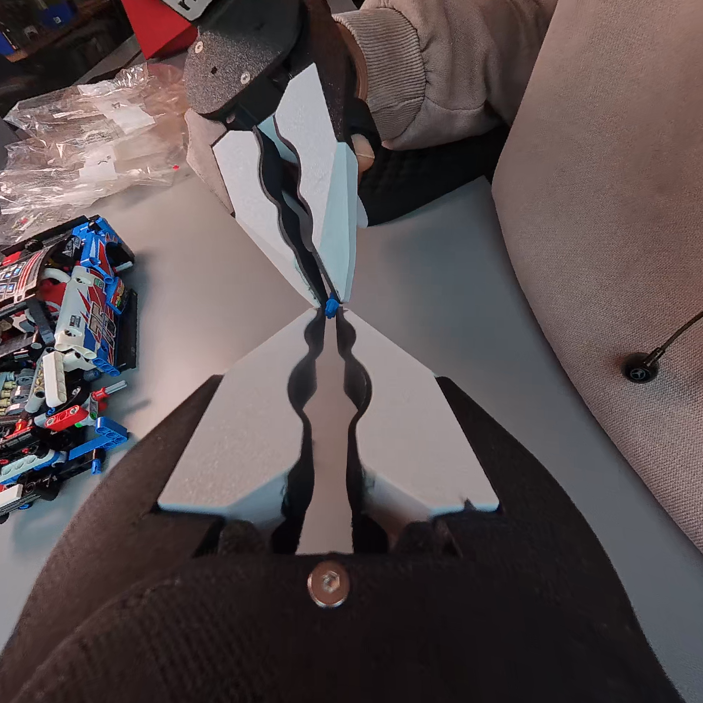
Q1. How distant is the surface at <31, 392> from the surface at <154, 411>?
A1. roughly 7.8 centimetres

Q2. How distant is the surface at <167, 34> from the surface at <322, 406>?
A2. roughly 98.0 centimetres

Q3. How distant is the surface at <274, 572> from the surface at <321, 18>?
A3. roughly 19.9 centimetres

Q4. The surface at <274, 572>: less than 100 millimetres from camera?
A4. yes

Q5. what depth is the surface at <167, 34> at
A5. 73.4 centimetres.

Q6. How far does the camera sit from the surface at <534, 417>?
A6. I'd say 18.6 centimetres.

